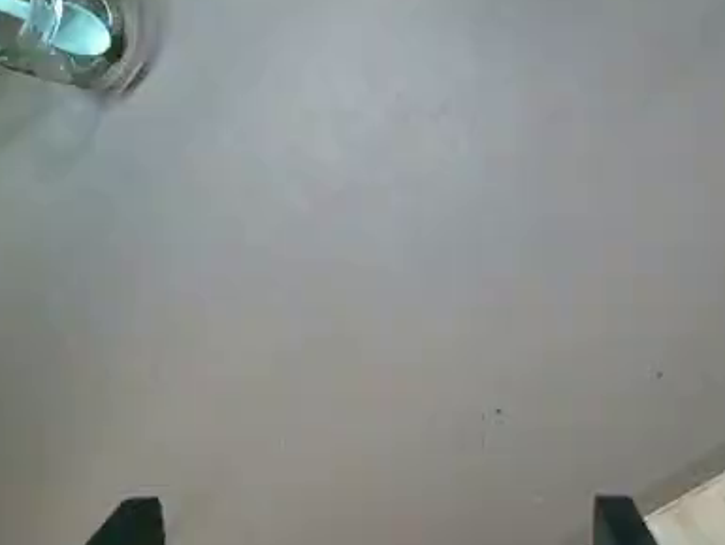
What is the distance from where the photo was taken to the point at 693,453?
0.30m

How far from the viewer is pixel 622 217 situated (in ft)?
1.05

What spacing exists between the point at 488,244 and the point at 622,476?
0.407 ft

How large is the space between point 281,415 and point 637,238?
227mm

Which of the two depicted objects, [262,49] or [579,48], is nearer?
[579,48]

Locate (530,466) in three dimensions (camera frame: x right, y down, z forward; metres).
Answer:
(0.080, 0.092, 0.343)

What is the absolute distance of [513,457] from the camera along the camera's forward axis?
0.35m

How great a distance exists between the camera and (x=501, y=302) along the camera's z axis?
13.94 inches

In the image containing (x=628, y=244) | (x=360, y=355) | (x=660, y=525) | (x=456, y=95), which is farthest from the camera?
(x=360, y=355)

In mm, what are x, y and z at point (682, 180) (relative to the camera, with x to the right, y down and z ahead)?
(140, -40, 306)

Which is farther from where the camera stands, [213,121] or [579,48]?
[213,121]

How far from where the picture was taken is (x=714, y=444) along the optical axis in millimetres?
295

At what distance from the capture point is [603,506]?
0.13m

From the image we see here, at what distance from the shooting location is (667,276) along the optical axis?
12.15 inches

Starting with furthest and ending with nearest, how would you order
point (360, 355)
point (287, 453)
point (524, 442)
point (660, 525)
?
point (287, 453) → point (360, 355) → point (524, 442) → point (660, 525)

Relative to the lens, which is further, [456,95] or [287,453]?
[287,453]

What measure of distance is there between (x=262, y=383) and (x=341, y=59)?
195mm

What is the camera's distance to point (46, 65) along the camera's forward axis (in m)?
0.52

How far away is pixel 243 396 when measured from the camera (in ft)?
1.48

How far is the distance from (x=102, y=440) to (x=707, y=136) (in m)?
0.43

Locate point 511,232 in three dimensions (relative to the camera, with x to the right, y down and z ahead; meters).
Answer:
(0.073, -0.019, 0.352)

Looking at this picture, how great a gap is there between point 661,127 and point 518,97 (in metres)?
0.07

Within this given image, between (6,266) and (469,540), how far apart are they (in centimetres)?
43.6
